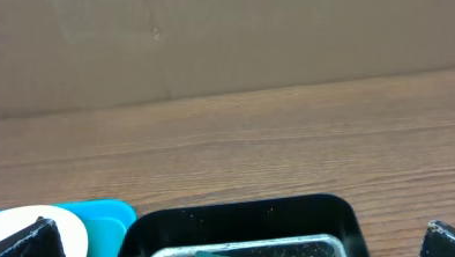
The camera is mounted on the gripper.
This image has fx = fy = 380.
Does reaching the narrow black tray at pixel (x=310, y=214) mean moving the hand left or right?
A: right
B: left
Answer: A
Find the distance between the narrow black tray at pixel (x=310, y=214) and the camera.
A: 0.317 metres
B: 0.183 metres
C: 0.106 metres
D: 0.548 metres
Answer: A
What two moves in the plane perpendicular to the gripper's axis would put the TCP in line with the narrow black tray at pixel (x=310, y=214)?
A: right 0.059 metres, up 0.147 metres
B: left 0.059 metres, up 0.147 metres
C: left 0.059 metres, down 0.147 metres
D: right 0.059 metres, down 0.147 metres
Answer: D
